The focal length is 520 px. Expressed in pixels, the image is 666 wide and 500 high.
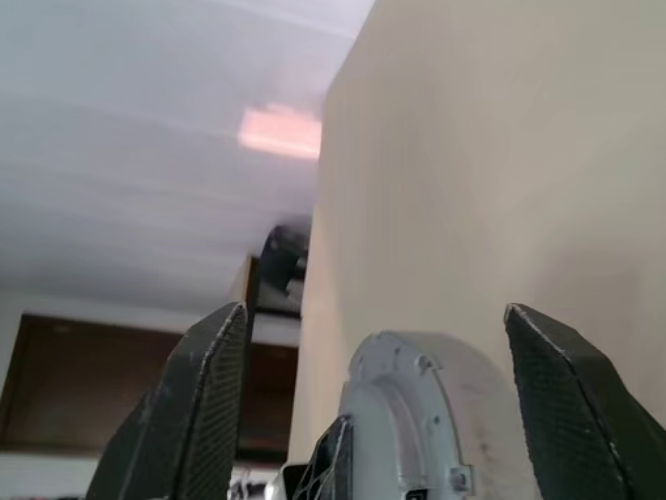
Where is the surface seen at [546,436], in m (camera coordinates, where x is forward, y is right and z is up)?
(0.088, 0.036, -0.031)

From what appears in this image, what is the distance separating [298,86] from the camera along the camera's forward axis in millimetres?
803

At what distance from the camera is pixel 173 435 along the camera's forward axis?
0.225 ft

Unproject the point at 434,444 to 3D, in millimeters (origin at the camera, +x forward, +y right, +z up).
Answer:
(118, 23, -44)

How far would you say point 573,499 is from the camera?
3.05 inches

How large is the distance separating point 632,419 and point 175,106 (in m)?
0.876

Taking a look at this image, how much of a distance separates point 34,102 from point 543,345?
3.200 ft

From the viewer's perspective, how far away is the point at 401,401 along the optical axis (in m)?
0.134

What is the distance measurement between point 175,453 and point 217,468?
0.014 metres

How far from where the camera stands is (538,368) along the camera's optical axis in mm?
92

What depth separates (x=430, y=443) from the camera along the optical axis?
119mm

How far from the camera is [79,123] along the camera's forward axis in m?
0.883

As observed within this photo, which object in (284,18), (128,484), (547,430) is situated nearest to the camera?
(128,484)

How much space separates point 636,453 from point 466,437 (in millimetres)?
49

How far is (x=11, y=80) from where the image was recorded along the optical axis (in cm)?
82.5

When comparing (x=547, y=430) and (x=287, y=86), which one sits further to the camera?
(x=287, y=86)

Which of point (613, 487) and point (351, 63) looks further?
point (351, 63)

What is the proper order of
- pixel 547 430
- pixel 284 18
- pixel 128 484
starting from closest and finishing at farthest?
pixel 128 484 < pixel 547 430 < pixel 284 18

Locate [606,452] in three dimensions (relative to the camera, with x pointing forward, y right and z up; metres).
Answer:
(0.070, 0.036, -0.027)

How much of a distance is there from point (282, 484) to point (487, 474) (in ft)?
0.466

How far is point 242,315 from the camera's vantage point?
0.335 feet

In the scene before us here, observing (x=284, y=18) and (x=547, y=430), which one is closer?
(x=547, y=430)
